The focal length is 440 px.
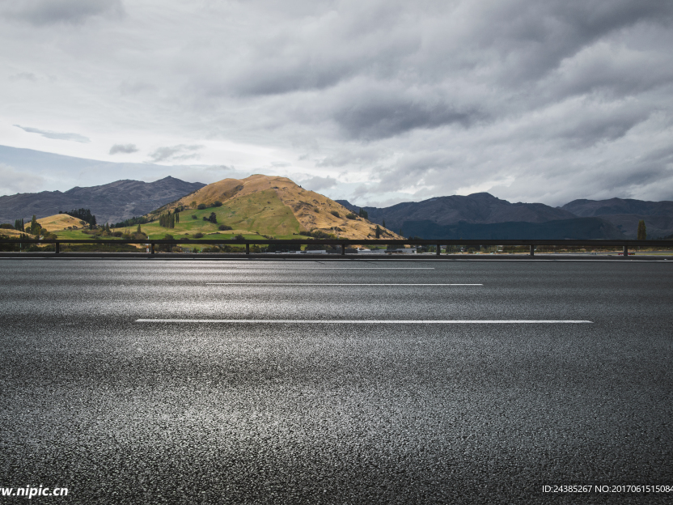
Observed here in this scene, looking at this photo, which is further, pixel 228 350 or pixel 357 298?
pixel 357 298

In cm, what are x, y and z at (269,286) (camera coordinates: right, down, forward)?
(-165, 83, 1068)

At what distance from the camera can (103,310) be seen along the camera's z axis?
7404 millimetres

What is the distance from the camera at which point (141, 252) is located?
23.3m

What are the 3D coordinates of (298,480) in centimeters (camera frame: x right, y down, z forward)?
(-22, 135, 258)

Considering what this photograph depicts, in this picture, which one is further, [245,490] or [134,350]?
[134,350]

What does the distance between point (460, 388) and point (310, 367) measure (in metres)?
1.50

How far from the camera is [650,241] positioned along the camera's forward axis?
22.4m

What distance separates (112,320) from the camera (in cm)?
662

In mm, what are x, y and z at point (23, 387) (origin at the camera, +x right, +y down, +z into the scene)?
(-2876, 1238, 3862)

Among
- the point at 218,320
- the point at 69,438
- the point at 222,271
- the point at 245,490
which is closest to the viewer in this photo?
the point at 245,490

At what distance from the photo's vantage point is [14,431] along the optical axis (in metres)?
3.04

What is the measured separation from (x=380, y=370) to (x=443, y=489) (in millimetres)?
1971

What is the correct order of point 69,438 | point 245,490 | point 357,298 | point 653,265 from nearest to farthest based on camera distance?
point 245,490 → point 69,438 → point 357,298 → point 653,265

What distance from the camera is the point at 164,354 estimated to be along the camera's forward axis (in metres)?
4.94

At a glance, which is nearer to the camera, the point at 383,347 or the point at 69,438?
the point at 69,438

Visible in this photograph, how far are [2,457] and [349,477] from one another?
224cm

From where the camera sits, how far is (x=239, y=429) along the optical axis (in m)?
3.18

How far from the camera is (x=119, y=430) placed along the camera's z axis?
122 inches

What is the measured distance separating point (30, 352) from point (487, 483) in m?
5.01

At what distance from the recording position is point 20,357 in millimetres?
4727

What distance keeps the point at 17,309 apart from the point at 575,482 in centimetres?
845

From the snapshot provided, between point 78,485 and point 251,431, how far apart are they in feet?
3.68
